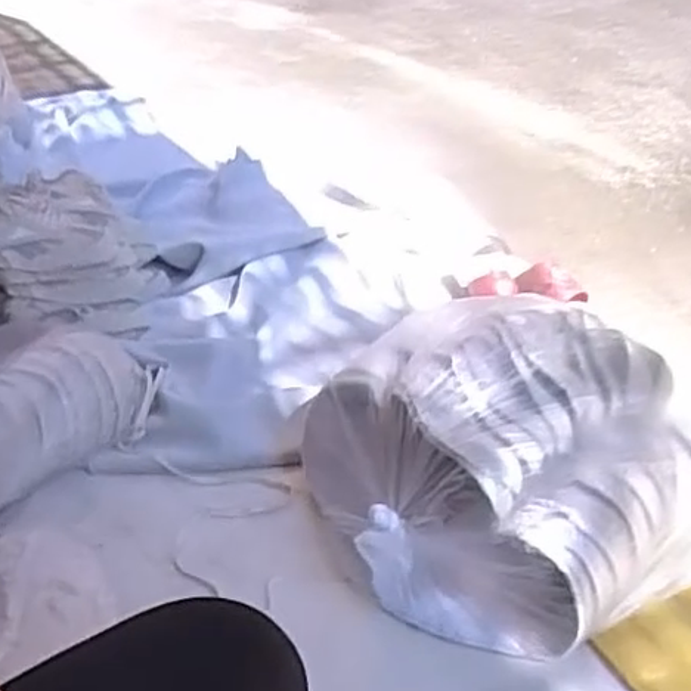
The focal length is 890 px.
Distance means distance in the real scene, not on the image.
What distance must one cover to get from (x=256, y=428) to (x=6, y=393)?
0.318 meters

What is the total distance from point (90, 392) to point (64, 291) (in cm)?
29.2

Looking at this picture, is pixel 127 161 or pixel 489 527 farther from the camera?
pixel 127 161

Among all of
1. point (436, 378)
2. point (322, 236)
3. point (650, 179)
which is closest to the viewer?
point (436, 378)

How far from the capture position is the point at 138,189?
6.361ft

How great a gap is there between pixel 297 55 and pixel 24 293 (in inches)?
66.33

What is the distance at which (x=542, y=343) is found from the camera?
3.345 feet

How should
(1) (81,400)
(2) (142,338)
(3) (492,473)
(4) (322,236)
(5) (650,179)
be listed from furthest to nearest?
(5) (650,179)
(4) (322,236)
(2) (142,338)
(1) (81,400)
(3) (492,473)

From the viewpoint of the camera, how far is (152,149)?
2097mm

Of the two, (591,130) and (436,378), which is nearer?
(436,378)

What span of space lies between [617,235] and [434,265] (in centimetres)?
40.7

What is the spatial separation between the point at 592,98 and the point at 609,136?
29.3 cm

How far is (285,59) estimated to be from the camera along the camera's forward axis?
2.790 metres

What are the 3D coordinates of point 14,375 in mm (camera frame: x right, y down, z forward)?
(-409, 37, 1086)

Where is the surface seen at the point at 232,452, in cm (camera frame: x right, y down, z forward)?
(-14.8, 14.1, 116.0)

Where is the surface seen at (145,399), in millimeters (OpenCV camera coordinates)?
(-274, 74, 1209)

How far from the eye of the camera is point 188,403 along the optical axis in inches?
46.49

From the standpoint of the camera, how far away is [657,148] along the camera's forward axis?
2.153 m

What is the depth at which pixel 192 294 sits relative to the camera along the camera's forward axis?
1532 millimetres

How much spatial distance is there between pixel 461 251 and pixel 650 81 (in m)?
1.279

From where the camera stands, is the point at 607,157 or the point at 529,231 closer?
the point at 529,231

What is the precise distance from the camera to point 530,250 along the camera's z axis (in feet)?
5.572

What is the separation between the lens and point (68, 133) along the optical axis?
2.124m
